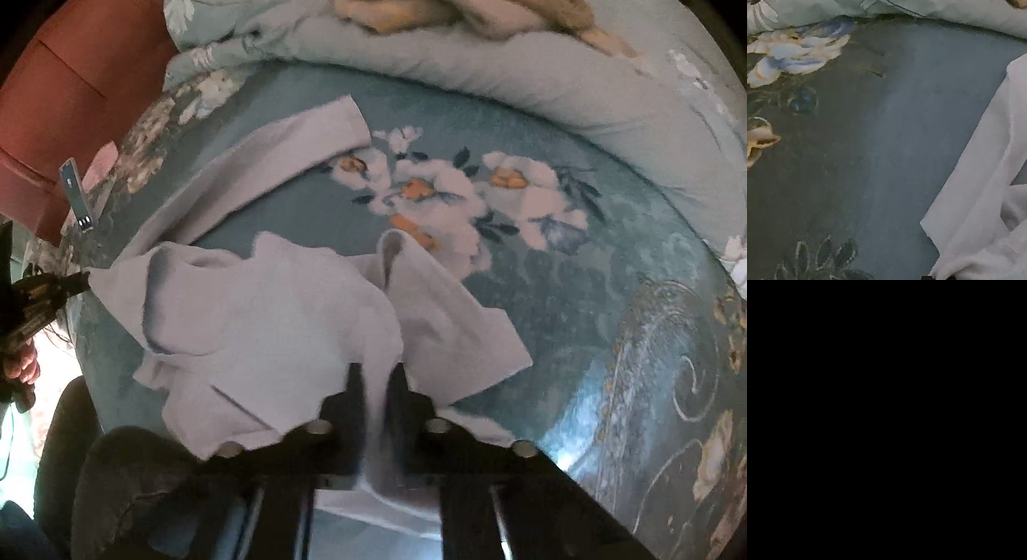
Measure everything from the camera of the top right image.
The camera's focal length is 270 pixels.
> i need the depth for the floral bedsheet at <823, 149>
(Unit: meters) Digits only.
0.263
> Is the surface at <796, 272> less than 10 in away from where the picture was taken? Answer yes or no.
Yes.
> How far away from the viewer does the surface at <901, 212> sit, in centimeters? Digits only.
21.3
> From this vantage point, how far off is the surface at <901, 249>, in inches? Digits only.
7.6
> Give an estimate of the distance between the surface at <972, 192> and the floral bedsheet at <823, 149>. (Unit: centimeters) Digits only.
15.3
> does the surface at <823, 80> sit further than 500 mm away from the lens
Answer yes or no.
No.
